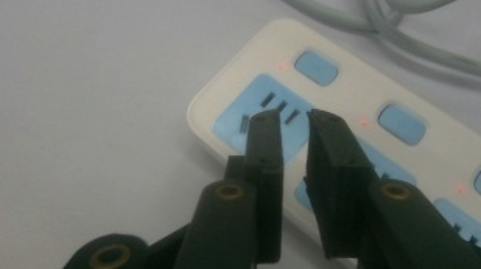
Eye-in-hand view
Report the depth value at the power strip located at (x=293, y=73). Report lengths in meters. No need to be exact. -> ~0.15 meters.
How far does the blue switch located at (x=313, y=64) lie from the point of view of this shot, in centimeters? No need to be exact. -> ~15 centimeters.
